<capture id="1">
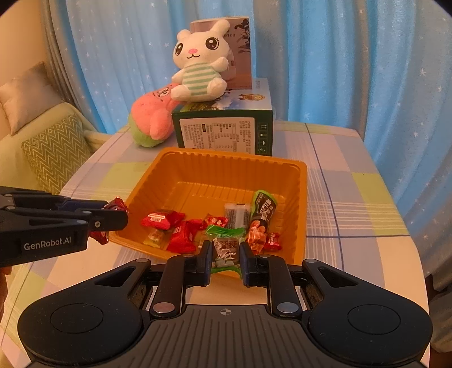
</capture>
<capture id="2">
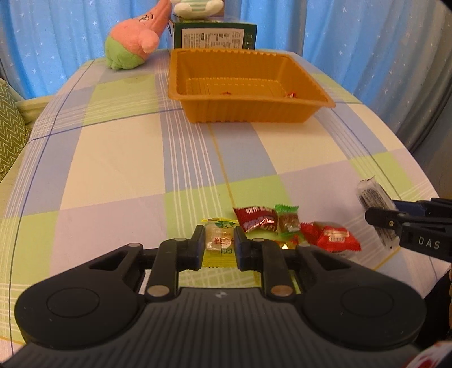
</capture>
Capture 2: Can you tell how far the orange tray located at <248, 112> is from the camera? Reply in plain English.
0.314 metres from the camera.

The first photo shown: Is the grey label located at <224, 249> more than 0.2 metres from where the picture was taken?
No

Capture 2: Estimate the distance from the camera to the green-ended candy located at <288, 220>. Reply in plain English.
Estimated at 0.216 metres.

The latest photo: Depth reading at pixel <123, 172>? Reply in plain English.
Roughly 0.258 metres.

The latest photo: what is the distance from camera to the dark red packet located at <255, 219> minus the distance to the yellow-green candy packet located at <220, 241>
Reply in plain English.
0.079 metres farther.

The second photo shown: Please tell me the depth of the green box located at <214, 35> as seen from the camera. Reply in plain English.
About 0.413 metres.

